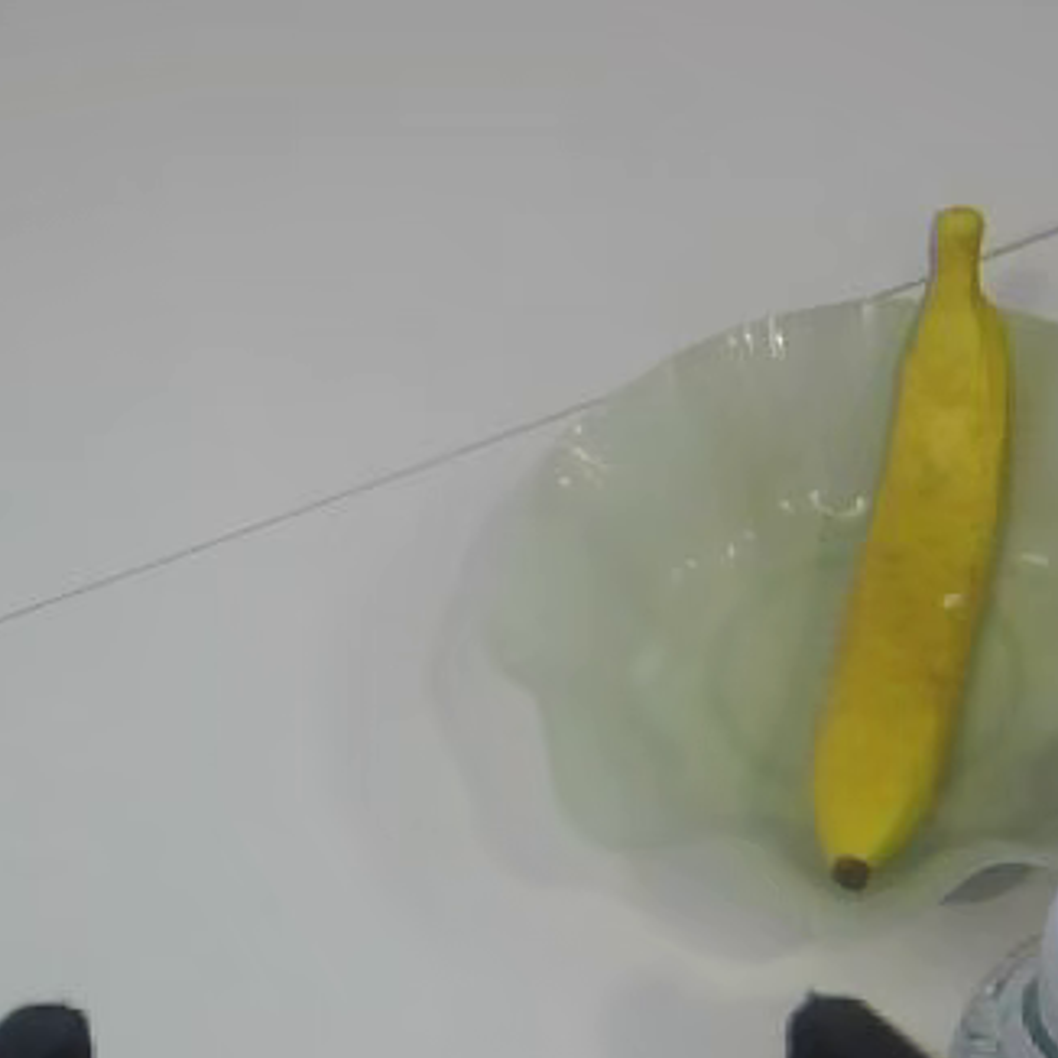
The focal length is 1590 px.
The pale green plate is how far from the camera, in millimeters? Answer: 518 mm
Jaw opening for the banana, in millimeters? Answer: 38 mm
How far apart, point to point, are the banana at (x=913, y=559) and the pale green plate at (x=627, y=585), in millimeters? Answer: 89 mm
